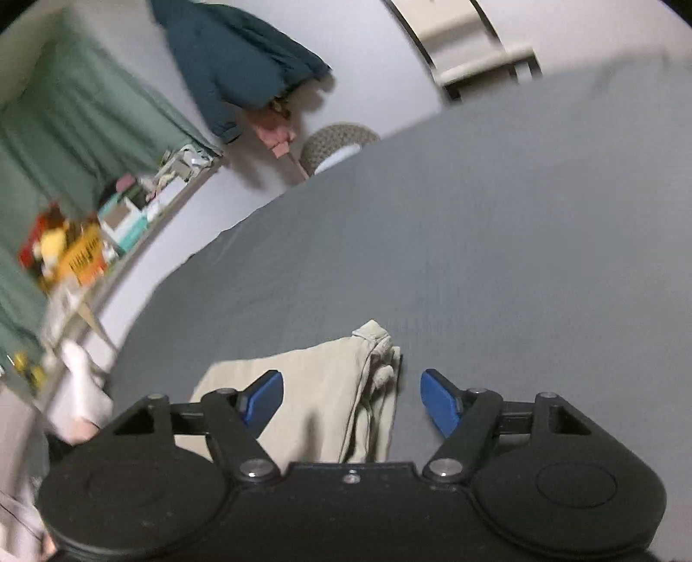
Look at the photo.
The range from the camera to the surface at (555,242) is 19.8 cm.
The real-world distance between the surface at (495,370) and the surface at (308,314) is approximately 19.3 cm.
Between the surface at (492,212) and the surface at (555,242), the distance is 7.2 cm.
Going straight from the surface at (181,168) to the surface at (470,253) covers 131.3 cm.
